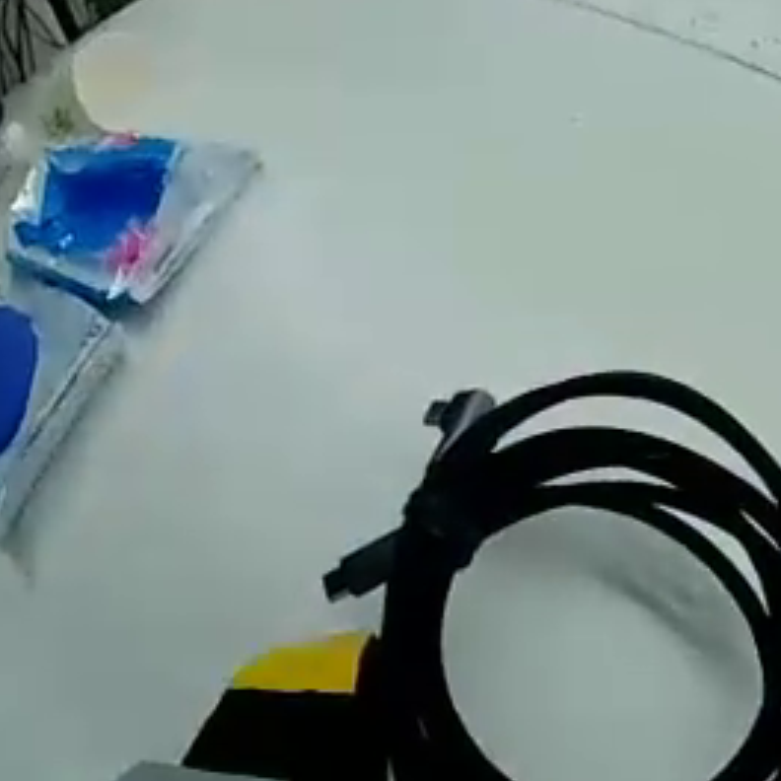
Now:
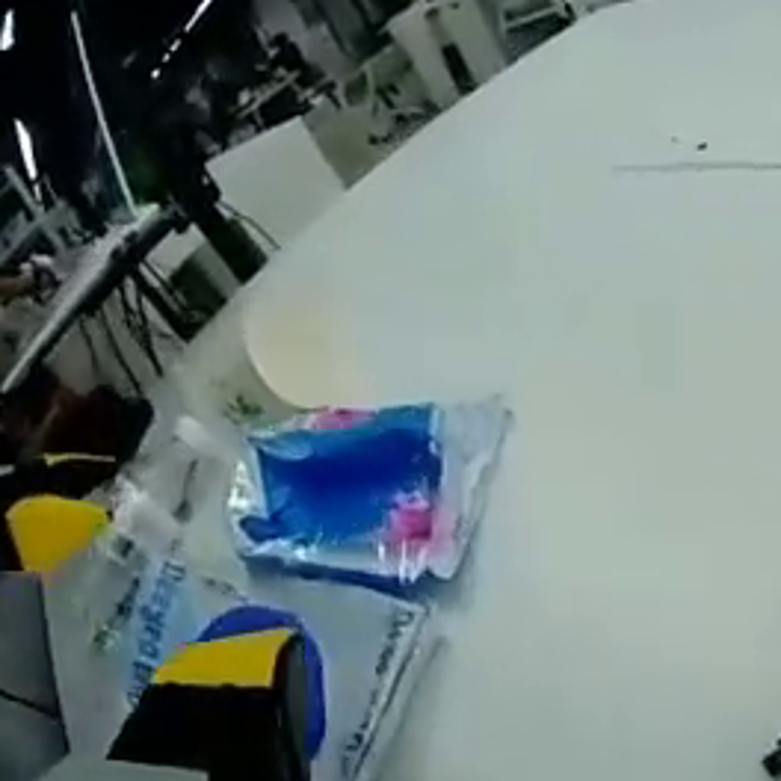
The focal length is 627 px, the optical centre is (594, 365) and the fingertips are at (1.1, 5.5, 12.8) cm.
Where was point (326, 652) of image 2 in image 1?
[42, 354]
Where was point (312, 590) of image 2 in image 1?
[48, 296]
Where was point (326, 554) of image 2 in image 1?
[68, 265]
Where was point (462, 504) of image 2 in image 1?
[178, 240]
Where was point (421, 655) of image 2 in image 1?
[96, 367]
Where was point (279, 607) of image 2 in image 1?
[22, 310]
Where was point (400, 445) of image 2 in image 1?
[147, 173]
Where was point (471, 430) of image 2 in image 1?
[208, 172]
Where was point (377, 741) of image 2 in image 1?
[42, 436]
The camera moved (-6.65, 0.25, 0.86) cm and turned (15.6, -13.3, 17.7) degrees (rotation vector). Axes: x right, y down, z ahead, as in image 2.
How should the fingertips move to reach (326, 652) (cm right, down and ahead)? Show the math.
In image 1: (42, 354)
Lens distortion: too large to triangulate
Depth by eye ≈ 22.0 cm
Right of the camera ≈ -10.9 cm
Down from the camera ≈ 11.8 cm
Offset = (right, down, depth) - fingertips = (-10.9, 11.8, 22.0) - (1.1, 5.5, 12.8) = (-12.0, 6.3, 9.2) cm
Between the fingers? no
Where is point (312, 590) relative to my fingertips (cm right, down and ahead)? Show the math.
In image 1: (48, 296)
Lens distortion: too large to triangulate
Depth by eye ≈ 24.4 cm
Right of the camera ≈ -12.5 cm
Down from the camera ≈ 10.0 cm
Offset = (right, down, depth) - fingertips = (-12.5, 10.0, 24.4) - (1.1, 5.5, 12.8) = (-13.6, 4.5, 11.6) cm
Between the fingers? no
